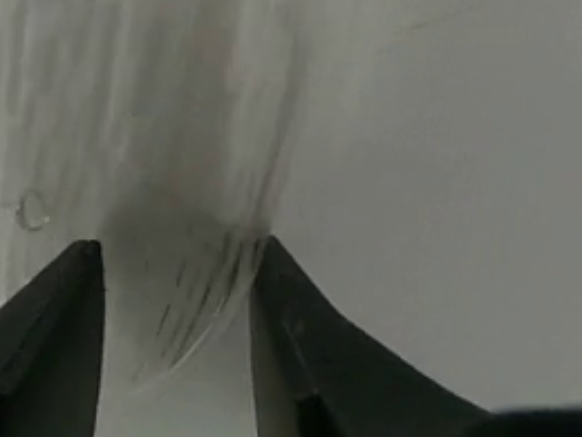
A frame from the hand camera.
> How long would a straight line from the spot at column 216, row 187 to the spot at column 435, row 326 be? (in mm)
47 mm.
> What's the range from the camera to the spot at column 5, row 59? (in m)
0.138 m.
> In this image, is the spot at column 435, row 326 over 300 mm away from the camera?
No.
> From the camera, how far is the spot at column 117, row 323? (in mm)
165 mm.
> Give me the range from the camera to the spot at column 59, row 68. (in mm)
139 mm.
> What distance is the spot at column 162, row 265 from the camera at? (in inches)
6.2 in.
